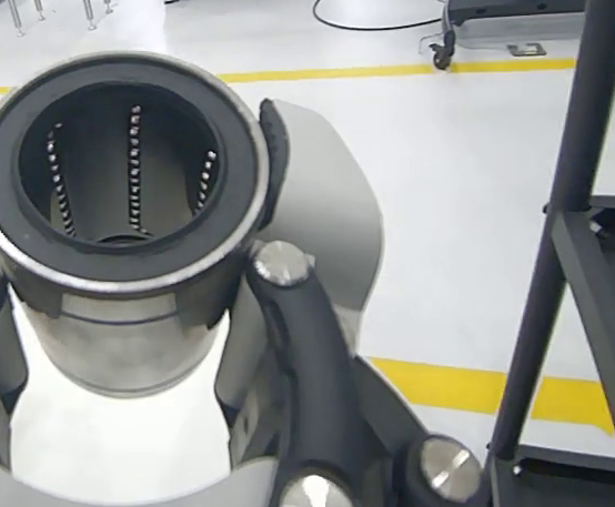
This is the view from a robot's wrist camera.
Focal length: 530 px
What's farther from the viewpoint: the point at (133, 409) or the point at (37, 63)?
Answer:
Probably the point at (37, 63).
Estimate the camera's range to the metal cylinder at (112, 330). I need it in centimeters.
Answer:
It's roughly 8.7 cm from the lens.
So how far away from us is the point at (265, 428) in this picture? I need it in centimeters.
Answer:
Its depth is about 8.3 cm.
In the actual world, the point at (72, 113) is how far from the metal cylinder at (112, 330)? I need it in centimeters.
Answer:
That's roughly 4.4 cm.
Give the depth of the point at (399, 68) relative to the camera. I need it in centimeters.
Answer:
The camera is 224.5 cm from the point at (399, 68).
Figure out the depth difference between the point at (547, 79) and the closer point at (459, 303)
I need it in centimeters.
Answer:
Looks like 74.7 cm.
